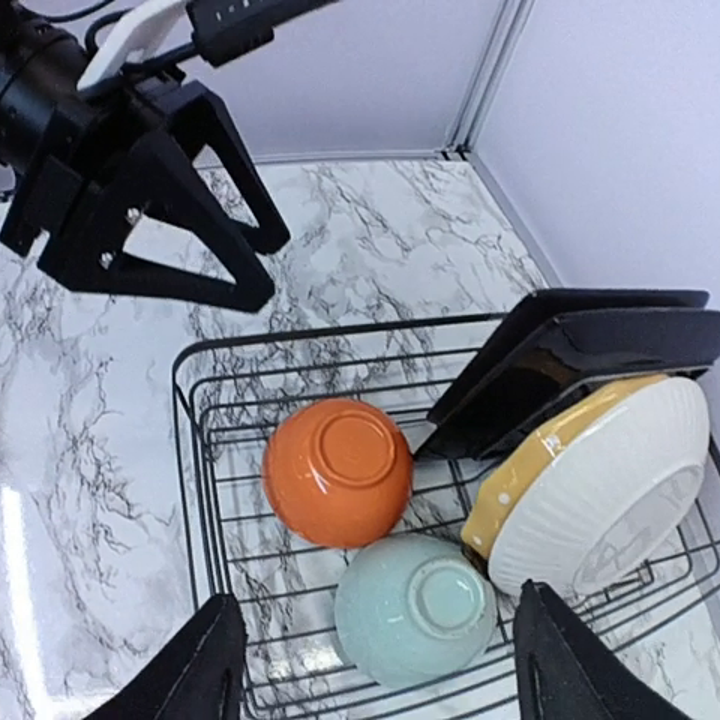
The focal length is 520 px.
Left/right direction to push the white bowl @ (611, 498) to the pale green bowl @ (414, 606): left.
In image terms, the vertical direction the pale green bowl @ (414, 606) must move to reach the yellow scalloped plate @ (551, 438) is up.
The horizontal direction the yellow scalloped plate @ (551, 438) must move in the image to reach the orange bowl @ (338, 464) is left.
the on-screen vertical direction for getting the orange bowl @ (338, 464) to the pale green bowl @ (414, 606) is down
